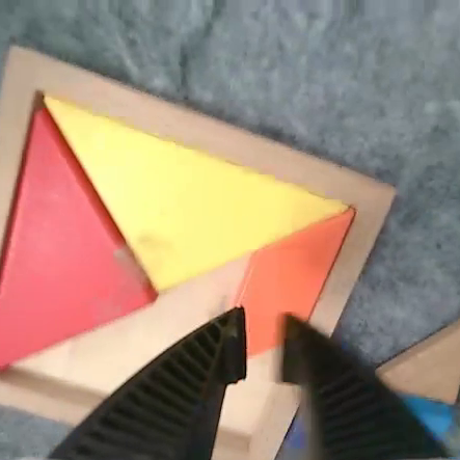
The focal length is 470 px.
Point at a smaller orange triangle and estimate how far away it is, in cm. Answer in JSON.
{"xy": [290, 275], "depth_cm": 15.8}
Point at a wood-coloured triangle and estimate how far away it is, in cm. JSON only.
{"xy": [437, 362], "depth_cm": 17.0}
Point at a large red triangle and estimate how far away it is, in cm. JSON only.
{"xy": [47, 249], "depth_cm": 15.4}
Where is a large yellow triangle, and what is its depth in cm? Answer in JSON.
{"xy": [183, 214], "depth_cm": 15.1}
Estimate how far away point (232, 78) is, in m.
0.146
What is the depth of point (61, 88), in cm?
13.9
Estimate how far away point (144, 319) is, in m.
0.168
